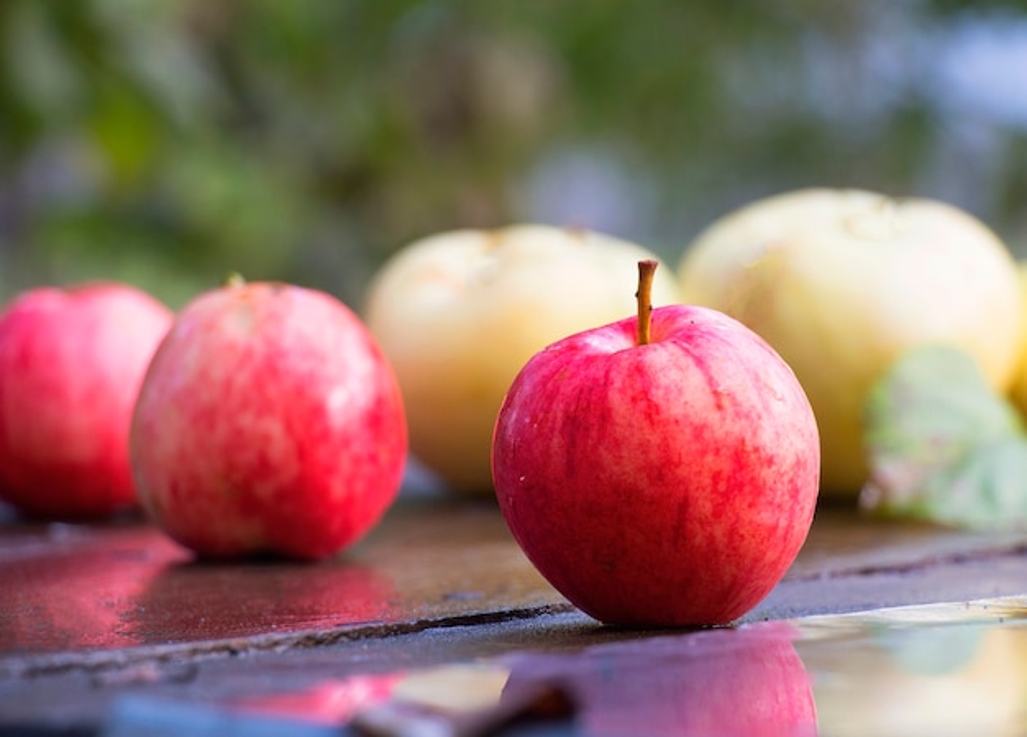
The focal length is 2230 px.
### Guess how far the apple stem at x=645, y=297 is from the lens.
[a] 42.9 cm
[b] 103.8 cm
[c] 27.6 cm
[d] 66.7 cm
a

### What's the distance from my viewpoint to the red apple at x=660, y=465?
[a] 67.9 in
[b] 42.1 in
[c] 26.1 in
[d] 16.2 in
d

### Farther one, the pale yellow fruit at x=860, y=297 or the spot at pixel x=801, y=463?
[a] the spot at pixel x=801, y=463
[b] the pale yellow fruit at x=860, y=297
b

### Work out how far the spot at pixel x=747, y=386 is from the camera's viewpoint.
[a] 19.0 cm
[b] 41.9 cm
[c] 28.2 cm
b

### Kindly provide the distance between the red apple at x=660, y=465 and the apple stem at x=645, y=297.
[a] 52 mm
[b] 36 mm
b

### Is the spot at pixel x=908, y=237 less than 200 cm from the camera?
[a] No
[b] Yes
b

